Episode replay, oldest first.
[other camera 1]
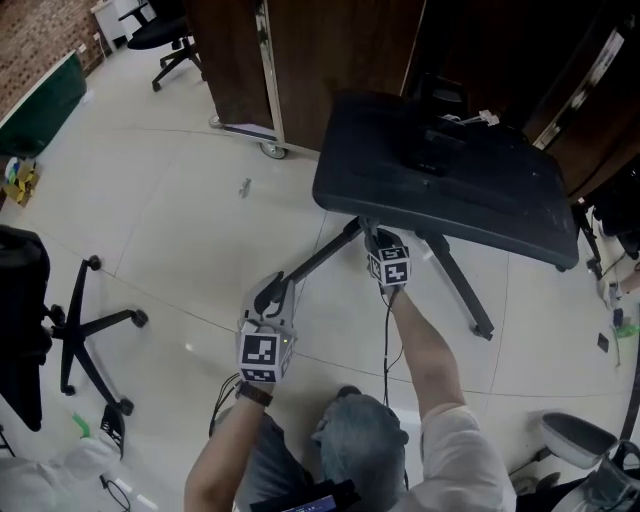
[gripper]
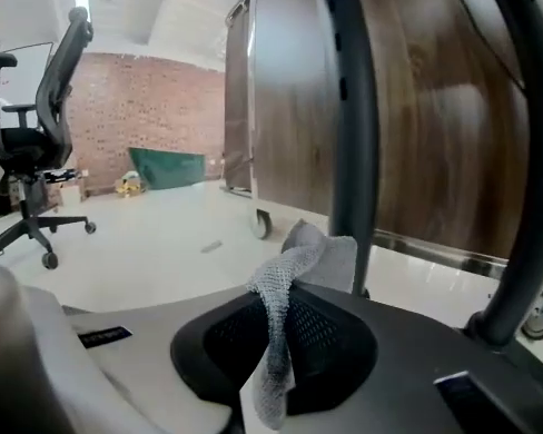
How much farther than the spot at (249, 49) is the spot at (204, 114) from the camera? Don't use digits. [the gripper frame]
Two thousand seven hundred forty-one millimetres.
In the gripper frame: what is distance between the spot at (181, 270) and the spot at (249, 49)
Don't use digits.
Seven hundred sixty-nine millimetres.
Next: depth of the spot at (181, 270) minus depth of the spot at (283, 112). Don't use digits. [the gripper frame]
One hundred twenty-one millimetres.
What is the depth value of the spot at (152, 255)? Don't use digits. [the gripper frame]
Five hundred sixty-eight millimetres.
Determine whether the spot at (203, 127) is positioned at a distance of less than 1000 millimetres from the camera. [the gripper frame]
No.
